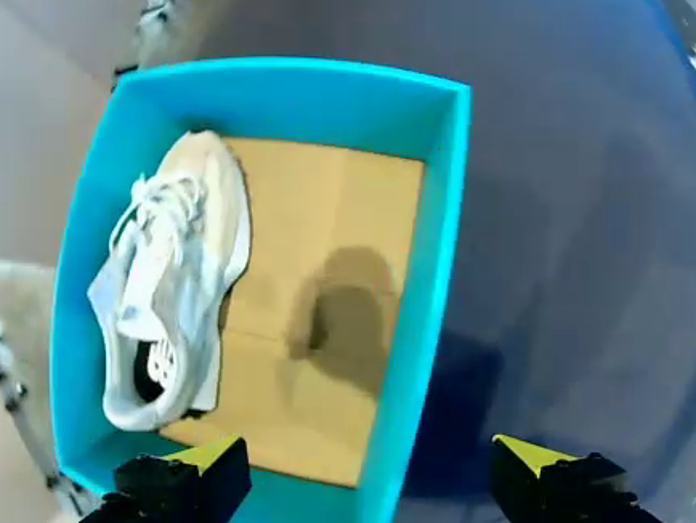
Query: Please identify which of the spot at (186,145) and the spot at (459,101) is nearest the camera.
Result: That's the spot at (459,101).
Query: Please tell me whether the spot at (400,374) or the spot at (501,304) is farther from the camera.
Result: That would be the spot at (501,304).
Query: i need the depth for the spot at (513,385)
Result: Depth: 31.8 cm.
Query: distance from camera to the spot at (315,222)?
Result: It's 34.1 cm away.
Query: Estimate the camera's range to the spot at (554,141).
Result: Approximately 35.5 cm.
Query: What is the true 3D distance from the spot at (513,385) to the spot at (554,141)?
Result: My estimate is 30.4 cm.
